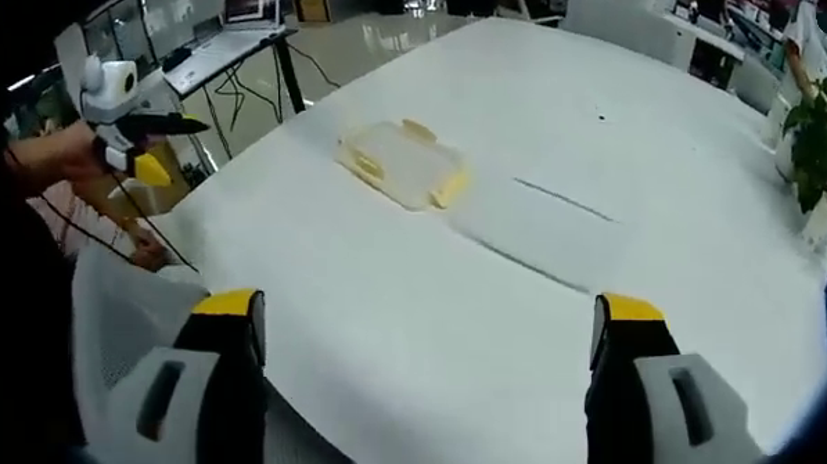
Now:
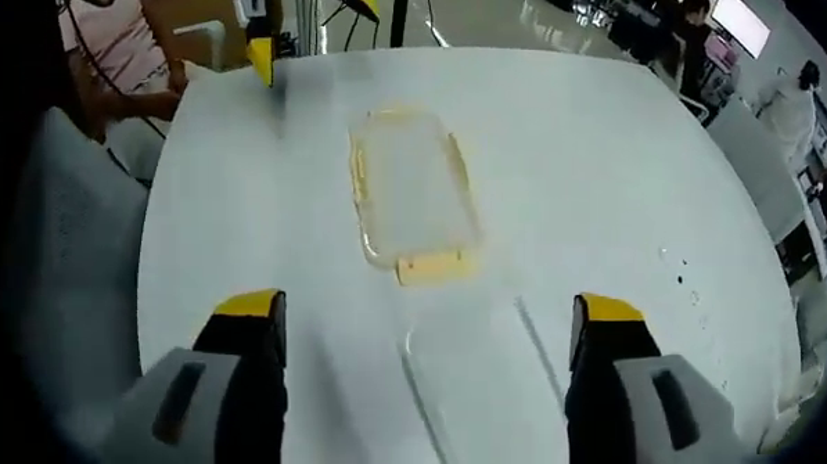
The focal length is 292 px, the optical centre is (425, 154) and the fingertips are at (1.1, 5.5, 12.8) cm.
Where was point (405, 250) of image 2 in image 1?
[427, 187]
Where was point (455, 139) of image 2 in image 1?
[410, 121]
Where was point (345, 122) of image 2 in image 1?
[326, 157]
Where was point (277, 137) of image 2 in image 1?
[287, 192]
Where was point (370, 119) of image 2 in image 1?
[344, 143]
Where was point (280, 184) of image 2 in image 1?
[318, 214]
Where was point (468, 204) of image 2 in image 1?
[441, 148]
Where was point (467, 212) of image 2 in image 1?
[444, 154]
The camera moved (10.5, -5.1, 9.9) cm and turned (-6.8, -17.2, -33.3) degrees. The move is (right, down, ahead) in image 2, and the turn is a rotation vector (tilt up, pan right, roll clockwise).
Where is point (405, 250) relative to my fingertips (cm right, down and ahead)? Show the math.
In image 1: (427, 187)
Lens distortion: small
Without the rotation = (427, 187) rotated by (6.8, 17.2, 33.3) degrees = (503, 176)
Shift in x = 503 - 405 = 98 px
Pixels from centre = 503 - 425 = 78 px
Depth = (focal length · move right - pixels from centre · move ahead) / shift = (292 · 10.5 - 78 · 9.9) / 98 = (3066 - 772.2) / 98 = 2293.8 / 98 = 23.4 cm
Right of the camera ≈ -1.7 cm
Down from the camera ≈ 8.0 cm
Offset = (right, down, depth) - fingertips = (-1.7, 8.0, 23.4) - (1.1, 5.5, 12.8) = (-2.8, 2.5, 10.6) cm
Between the fingers? no
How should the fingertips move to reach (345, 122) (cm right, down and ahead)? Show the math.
In image 1: (326, 157)
Lens distortion: small
Without the rotation = (326, 157) rotated by (6.8, 17.2, 33.3) degrees = (436, 96)
Shift in x = 436 - 345 = 91 px
Pixels from centre = 436 - 425 = 11 px
Depth = (focal length · move right - pixels from centre · move ahead) / shift = (292 · 10.5 - 11 · 9.9) / 91 = (3066 - 108.9) / 91 = 2957.1 / 91 = 32.5 cm
Right of the camera ≈ -9.2 cm
Down from the camera ≈ -3.6 cm
Offset = (right, down, depth) - fingertips = (-9.2, -3.6, 32.5) - (1.1, 5.5, 12.8) = (-10.3, -9.1, 19.7) cm
Between the fingers? no
